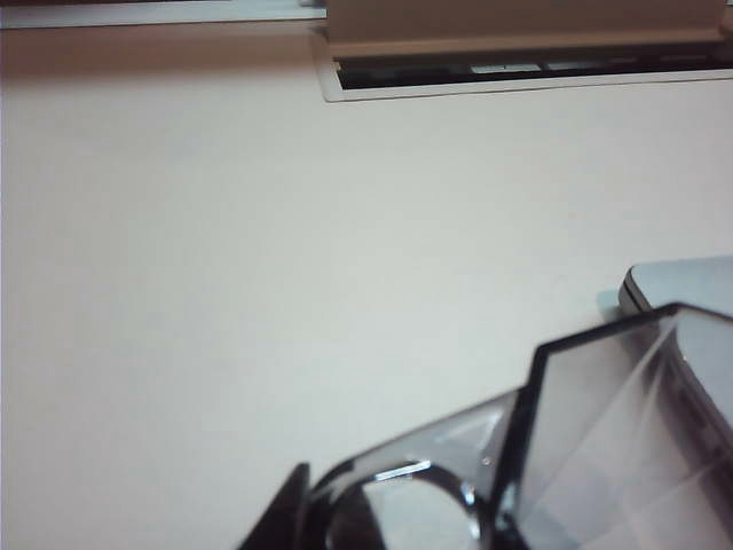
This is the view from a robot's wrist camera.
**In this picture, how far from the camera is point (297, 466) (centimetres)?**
That's 17.3 centimetres.

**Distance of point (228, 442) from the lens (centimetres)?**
18.3 centimetres, roughly.

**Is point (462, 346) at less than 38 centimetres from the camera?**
yes

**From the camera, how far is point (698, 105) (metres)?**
Approximately 0.376 metres.

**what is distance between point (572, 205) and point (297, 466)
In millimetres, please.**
Just about 204 millimetres.

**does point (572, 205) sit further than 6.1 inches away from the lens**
yes

